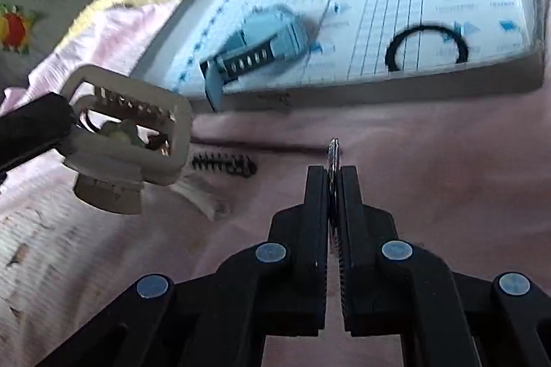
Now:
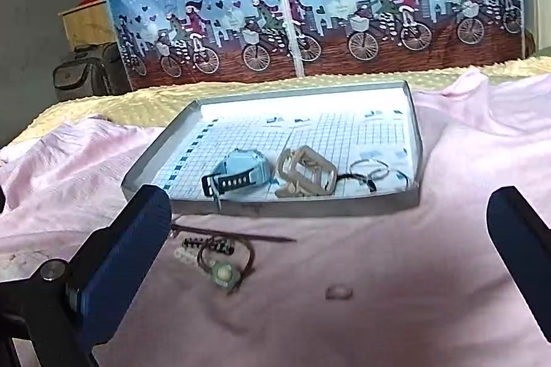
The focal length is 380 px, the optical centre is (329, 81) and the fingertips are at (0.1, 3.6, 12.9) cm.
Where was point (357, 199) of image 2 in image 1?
[441, 75]
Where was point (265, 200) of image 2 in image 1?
[296, 84]
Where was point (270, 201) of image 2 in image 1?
[303, 86]
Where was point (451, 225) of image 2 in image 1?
out of view
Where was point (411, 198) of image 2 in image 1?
[531, 69]
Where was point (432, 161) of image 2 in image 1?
out of view
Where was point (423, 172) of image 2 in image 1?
[545, 22]
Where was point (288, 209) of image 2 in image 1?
[334, 95]
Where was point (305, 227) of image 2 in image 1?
[362, 122]
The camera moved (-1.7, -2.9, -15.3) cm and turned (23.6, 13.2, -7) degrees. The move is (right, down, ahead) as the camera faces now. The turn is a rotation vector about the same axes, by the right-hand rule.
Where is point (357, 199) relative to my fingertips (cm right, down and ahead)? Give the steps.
Same point in image 1: (441, 75)
Lens distortion: too large to triangulate
Estimated depth ~ 34.1 cm
Right of the camera ~ 2.6 cm
Down from the camera ~ 11.0 cm
Offset = (right, down, depth) - fingertips = (2.6, 11.0, 34.1) - (0.1, 3.6, 12.9) = (2.5, 7.4, 21.2) cm
Between the fingers? no
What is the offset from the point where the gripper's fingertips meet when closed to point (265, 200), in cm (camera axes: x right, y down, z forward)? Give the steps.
Same point in image 1: (296, 84)
Lens distortion: small
With the camera's turn undone = (296, 84) rotated by (-23.6, -13.2, 7) degrees = (185, 245)
Shift in x = 185 - 265 = -80 px
Pixels from centre = 185 - 329 = -144 px
Depth = (focal length * move right - pixels from centre * move ahead) / shift = (380 * (-1.7) - (-144) * (-15.3)) / (-80) = (-646 - 2203.2) / (-80) = -2849.2 / (-80) = 35.6 cm
Right of the camera ~ -6.3 cm
Down from the camera ~ 11.7 cm
Offset = (right, down, depth) - fingertips = (-6.3, 11.7, 35.6) - (0.1, 3.6, 12.9) = (-6.4, 8.1, 22.7) cm
Between the fingers? no
